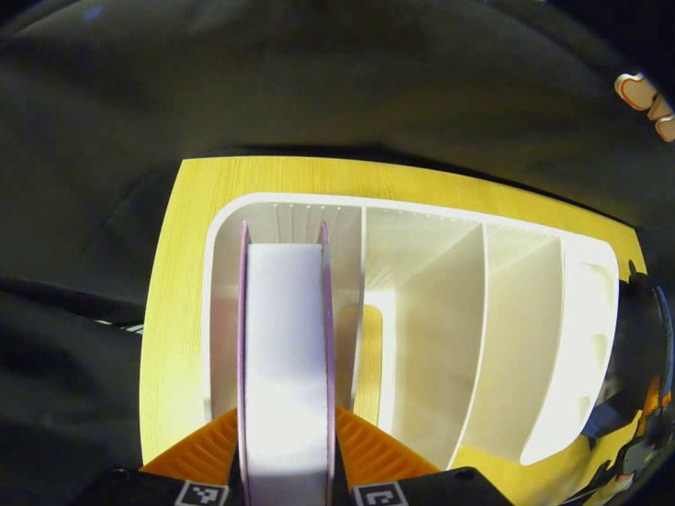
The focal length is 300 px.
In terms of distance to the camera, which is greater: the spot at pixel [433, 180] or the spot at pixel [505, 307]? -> spot at pixel [433, 180]
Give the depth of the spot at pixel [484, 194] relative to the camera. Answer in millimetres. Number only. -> 451
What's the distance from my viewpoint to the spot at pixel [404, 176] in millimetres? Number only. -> 434
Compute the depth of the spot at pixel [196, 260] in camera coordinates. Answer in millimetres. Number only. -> 339
